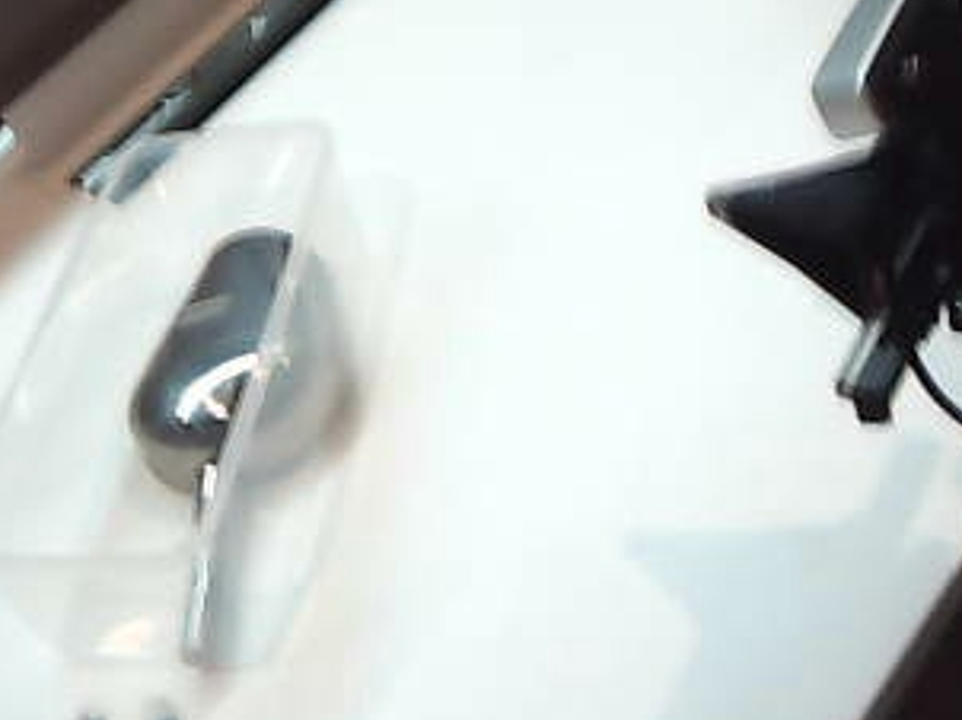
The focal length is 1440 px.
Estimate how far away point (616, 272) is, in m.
0.787
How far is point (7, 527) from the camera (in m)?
0.779
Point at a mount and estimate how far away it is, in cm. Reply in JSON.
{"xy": [928, 157], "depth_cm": 50.7}
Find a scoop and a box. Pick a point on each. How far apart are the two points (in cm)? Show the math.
Scoop: pixel (237, 355), depth ~ 75.5 cm
Box: pixel (33, 495), depth ~ 79.3 cm
Gap across the image ~ 13.8 cm
Depth gap = 79.3 - 75.5 = 3.8 cm
Straight-line distance = sqrt(gap across the image**2 + depth gap**2) = sqrt(13.8**2 + 3.8**2) = 14.3 cm
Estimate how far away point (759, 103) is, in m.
0.849
